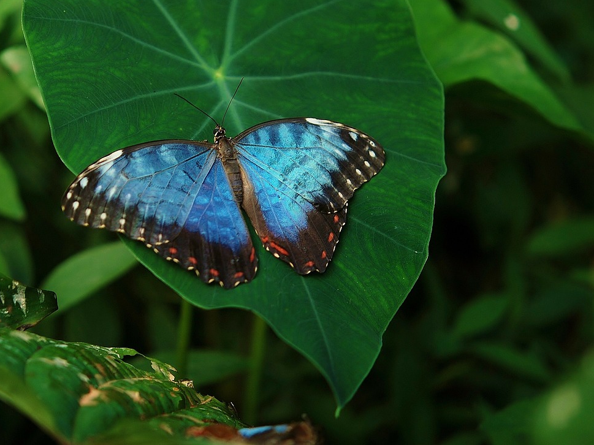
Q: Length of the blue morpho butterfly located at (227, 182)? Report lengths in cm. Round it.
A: 11
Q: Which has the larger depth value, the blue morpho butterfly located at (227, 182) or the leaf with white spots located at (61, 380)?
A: blue morpho butterfly
